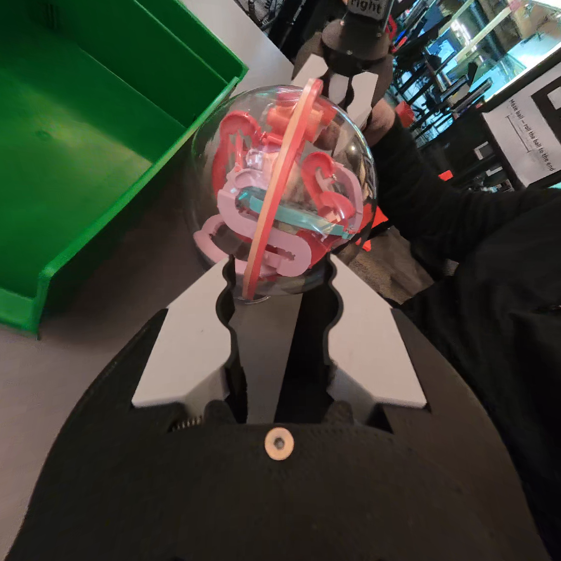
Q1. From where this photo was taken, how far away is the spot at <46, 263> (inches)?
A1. From the viewpoint of this photo, the spot at <46, 263> is 6.8 inches away.

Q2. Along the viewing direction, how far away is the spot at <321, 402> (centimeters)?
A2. Relative to the camera, the spot at <321, 402> sits at a depth of 30.4 centimeters.

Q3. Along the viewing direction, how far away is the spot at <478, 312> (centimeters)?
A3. The camera is separated from the spot at <478, 312> by 31.0 centimeters.

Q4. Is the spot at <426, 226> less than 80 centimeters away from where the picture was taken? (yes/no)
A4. yes

